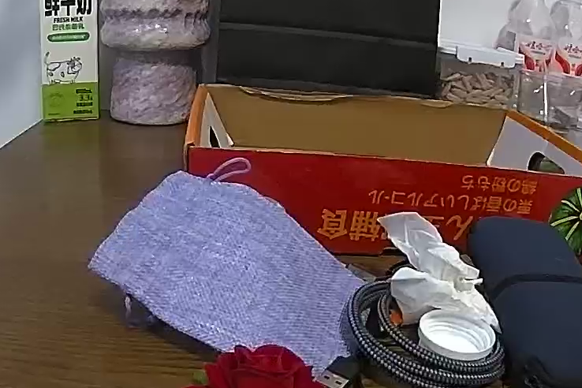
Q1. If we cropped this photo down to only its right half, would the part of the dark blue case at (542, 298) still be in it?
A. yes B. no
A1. A.

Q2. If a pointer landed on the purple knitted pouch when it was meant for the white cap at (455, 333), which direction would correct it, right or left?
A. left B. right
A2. B.

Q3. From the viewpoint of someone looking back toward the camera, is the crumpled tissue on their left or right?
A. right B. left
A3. B.

